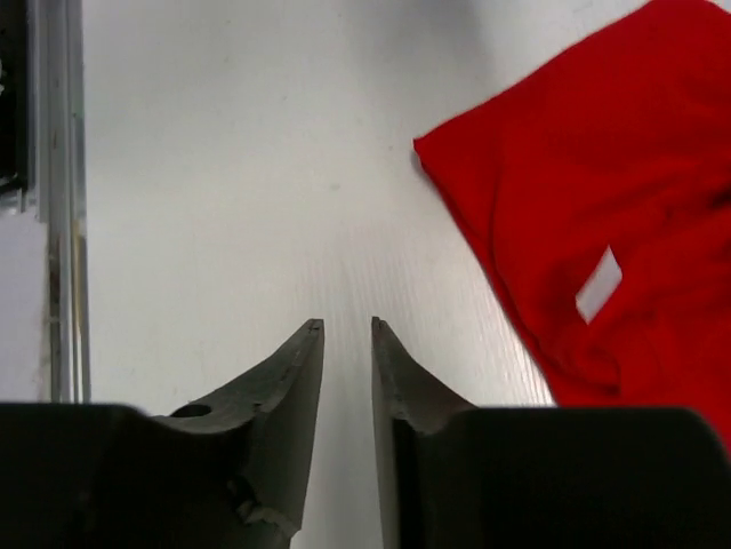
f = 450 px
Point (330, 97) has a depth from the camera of 0.315 metres.
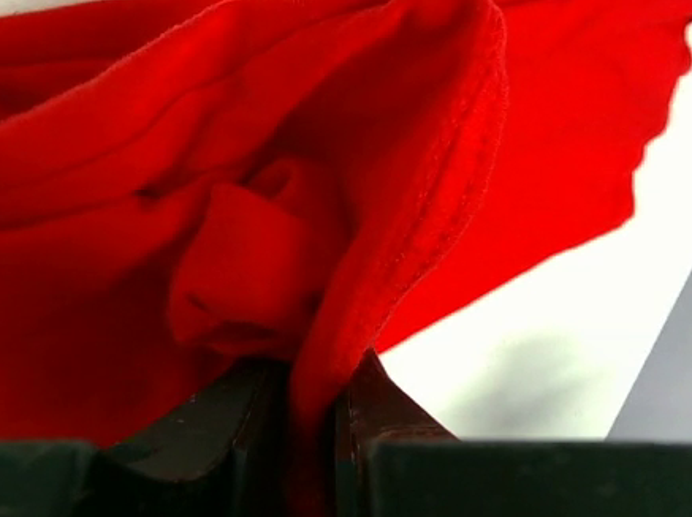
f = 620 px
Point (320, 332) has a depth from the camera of 0.105 metres.
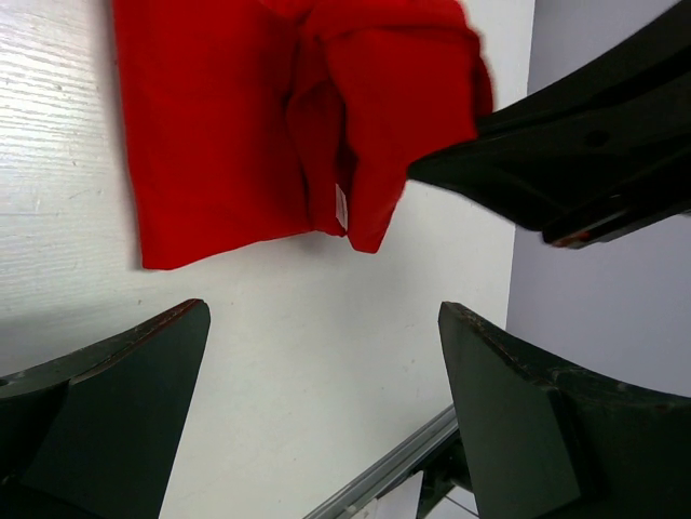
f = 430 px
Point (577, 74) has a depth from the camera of 0.176 metres.
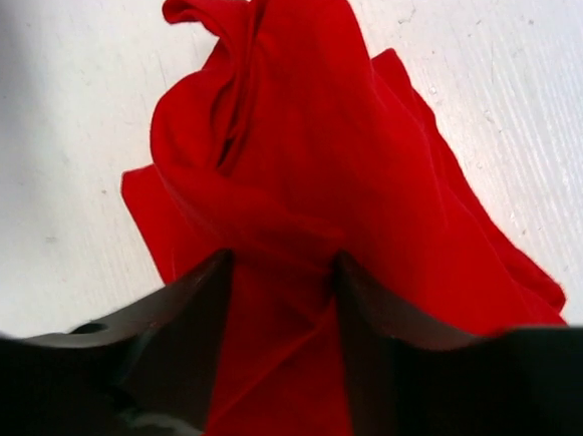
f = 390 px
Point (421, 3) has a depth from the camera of 0.210 metres.
